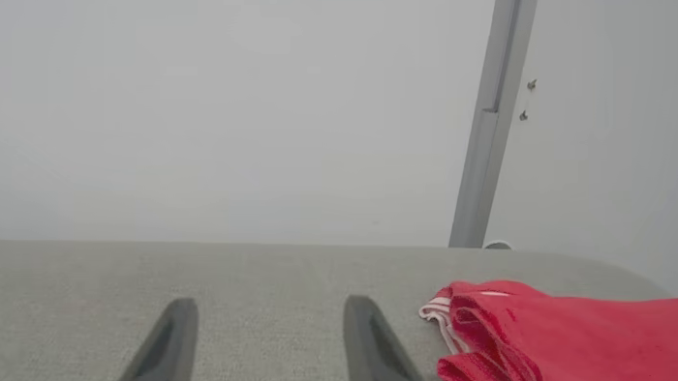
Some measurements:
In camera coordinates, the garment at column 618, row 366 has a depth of 27.4 centimetres.
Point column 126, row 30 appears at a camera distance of 52.2 centimetres.
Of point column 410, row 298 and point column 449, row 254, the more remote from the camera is point column 449, row 254.
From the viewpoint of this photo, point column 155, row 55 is 54.0 centimetres away.
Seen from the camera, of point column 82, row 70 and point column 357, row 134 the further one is point column 357, row 134.
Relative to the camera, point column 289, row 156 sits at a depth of 61.5 centimetres.
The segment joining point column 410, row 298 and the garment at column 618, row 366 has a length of 13.9 centimetres.
